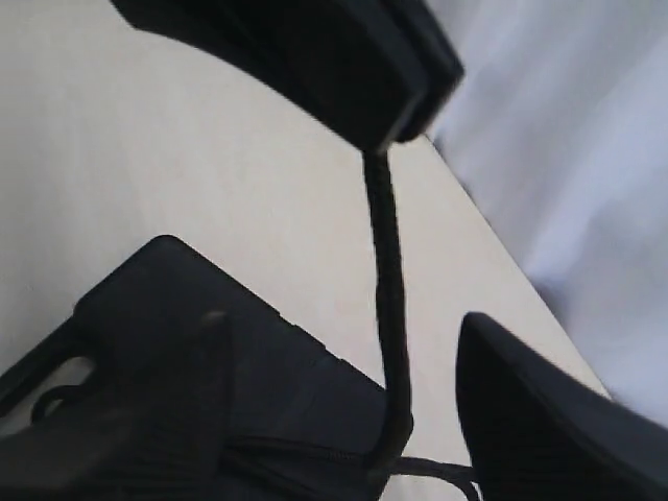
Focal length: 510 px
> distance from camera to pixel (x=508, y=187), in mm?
531
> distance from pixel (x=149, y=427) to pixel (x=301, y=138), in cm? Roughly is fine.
50
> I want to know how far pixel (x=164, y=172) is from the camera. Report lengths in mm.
472
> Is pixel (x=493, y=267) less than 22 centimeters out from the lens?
No.
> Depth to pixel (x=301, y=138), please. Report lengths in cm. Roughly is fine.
56
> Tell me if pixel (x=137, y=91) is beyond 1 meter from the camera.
No.
